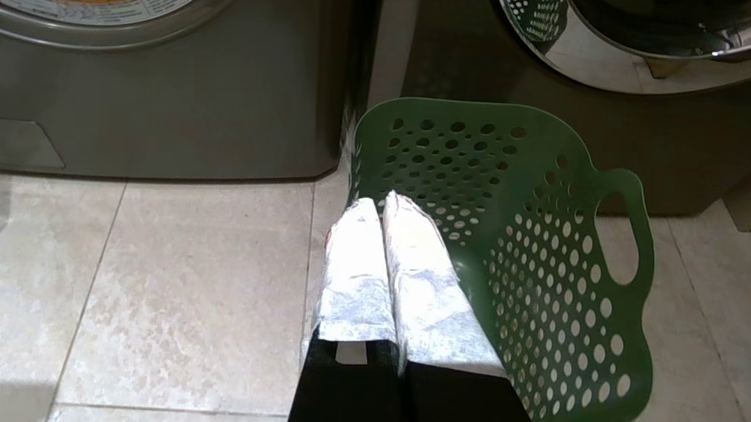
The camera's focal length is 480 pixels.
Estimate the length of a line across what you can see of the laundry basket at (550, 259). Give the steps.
Actual size ≈ 38.1 cm
Edges: (416, 98), (652, 382)
Size in pixels = √((652 − 416)² + (382 − 98)²) = 369 px
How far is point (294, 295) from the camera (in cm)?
76.2
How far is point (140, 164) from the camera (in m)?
0.807
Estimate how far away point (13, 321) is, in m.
0.703
